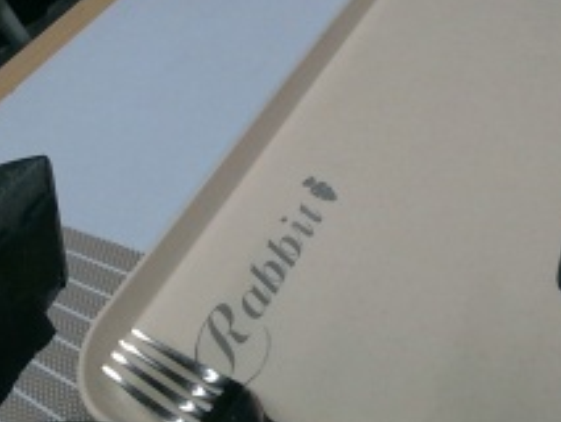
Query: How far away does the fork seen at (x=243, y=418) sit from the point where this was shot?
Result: 182 millimetres
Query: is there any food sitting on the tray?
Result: no, none in view
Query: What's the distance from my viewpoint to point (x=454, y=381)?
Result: 176 millimetres
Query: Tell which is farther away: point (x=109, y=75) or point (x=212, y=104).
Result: Point (x=109, y=75)
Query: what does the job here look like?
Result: seems to be moving a fork on or off a tray
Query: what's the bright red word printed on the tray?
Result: the word is grey, not red, and says rabbit
